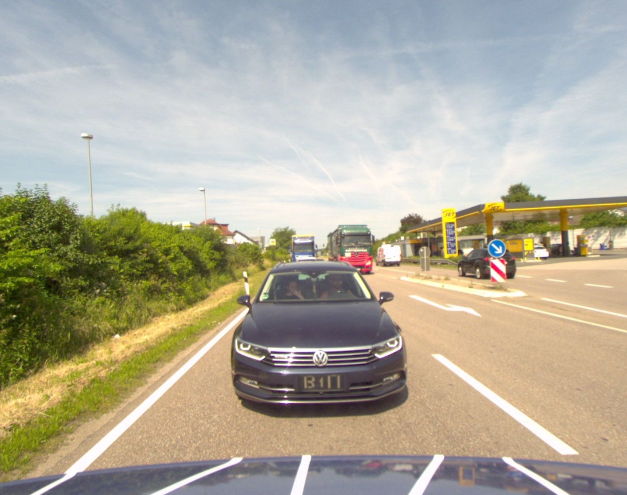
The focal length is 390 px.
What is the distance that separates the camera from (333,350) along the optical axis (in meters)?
3.68

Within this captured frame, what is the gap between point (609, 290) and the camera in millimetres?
15067

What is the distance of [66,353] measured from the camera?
8139 mm

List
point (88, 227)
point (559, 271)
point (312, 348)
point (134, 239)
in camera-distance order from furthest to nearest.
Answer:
point (559, 271)
point (134, 239)
point (88, 227)
point (312, 348)

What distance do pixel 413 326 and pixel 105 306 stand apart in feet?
26.4

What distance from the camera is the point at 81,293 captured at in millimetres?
10727

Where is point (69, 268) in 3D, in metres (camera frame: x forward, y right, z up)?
(10.23, -6.46, -0.55)

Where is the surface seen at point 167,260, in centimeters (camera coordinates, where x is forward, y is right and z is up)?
(1576, -593, -53)

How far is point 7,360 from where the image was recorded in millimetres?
6681

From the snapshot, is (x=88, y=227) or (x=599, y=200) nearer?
(x=88, y=227)

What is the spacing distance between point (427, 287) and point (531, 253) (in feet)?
85.3

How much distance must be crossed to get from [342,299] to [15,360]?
19.3ft

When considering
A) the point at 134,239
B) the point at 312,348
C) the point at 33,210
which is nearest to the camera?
the point at 312,348

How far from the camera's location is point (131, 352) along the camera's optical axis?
23.6ft

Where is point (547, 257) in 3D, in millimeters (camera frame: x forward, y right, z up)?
(40640, 23992, -1049)

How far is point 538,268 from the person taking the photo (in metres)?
29.3

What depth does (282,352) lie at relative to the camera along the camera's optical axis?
3.69 metres

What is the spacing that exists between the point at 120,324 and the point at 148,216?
456 inches

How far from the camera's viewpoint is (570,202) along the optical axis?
40.2 m

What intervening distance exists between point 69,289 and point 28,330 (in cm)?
269

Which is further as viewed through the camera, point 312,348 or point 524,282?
point 524,282

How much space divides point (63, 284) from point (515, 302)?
12948 mm

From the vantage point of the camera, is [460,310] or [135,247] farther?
[135,247]
